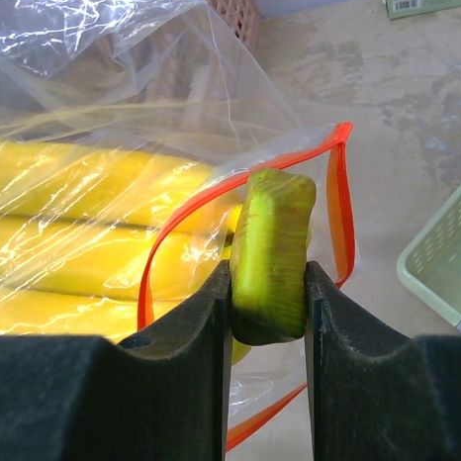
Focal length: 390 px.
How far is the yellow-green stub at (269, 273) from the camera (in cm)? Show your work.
Physical span ≈ 5.4 cm
Edge pixels: (263, 345), (278, 170)
Span in the image = √((278 − 263)² + (345 − 170)²) = 176 px
Depth = focal length × physical span ÷ span in the image = 390 × 5.4 ÷ 176 = 12.0 cm
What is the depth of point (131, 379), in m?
0.04
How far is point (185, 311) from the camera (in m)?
0.10
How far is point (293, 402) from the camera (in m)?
0.39
